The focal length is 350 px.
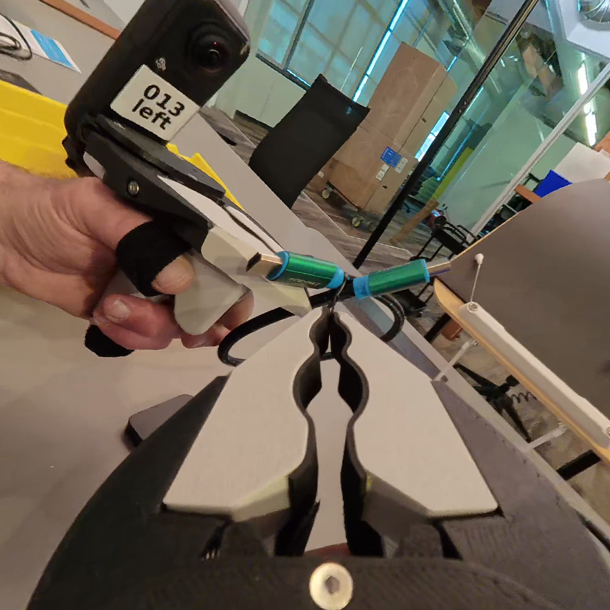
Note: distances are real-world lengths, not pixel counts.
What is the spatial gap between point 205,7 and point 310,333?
0.557 feet

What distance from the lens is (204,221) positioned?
0.16 metres

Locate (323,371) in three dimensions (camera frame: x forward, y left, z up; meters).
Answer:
(0.470, -0.027, -0.094)

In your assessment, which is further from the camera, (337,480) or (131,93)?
(337,480)

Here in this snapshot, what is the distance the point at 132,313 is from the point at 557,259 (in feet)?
1.64

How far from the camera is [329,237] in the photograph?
10.919 feet

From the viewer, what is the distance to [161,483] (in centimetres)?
6.6

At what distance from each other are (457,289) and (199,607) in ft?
1.50

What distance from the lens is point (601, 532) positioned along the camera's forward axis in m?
0.46

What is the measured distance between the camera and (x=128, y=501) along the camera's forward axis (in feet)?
0.21

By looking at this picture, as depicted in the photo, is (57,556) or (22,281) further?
(22,281)

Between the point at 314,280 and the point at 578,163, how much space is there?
1781mm

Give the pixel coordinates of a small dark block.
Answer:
(152, 419)

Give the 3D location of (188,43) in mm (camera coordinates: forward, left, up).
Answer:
(196, 56, 127)

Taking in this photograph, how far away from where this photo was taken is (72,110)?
0.706ft

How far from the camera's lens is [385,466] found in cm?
6.7

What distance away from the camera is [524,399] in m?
2.66

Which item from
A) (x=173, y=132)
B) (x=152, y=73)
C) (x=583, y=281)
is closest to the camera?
(x=152, y=73)
